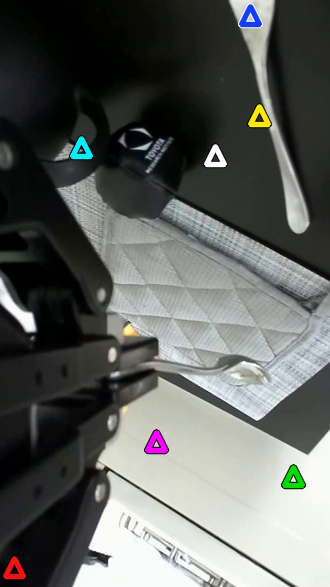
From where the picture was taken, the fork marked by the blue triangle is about 189 millimetres away.
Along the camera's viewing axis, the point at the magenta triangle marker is 697 millimetres out.
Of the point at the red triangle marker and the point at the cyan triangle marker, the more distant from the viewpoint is the point at the cyan triangle marker.
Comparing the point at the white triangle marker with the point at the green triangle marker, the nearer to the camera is the point at the white triangle marker.
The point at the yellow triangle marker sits 227 millimetres from the camera.
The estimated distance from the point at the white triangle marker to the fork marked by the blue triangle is 85 millimetres.
